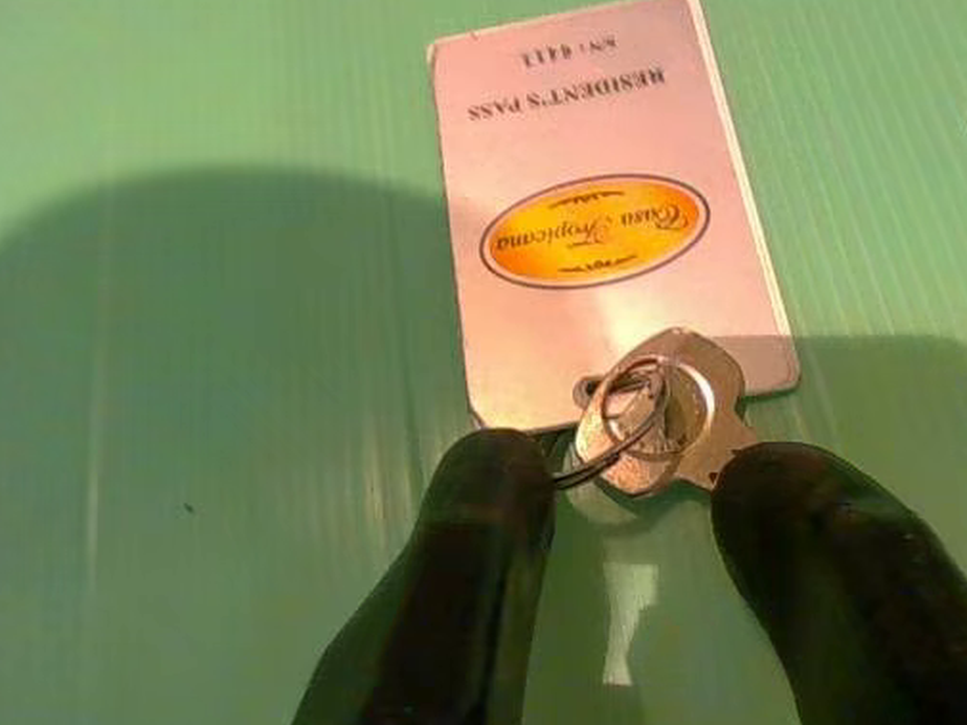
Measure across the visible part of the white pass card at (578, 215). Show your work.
Actual size ≈ 4.9 cm
Opposite edges: (453, 236), (747, 187)
Apparent size = √((747 − 453)² + (236 − 187)²) = 298 px
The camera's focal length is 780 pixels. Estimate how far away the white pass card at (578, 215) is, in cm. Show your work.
Distance from the camera = focal length × actual size / apparent size = 780 × 4.9 / 298 = 12.8 cm
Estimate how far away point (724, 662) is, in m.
0.101
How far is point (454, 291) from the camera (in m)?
0.127
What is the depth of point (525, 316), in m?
0.121
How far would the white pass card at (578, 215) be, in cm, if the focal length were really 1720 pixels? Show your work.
Distance from the camera = focal length × actual size / apparent size = 1720 × 4.9 / 298 = 28.3 cm
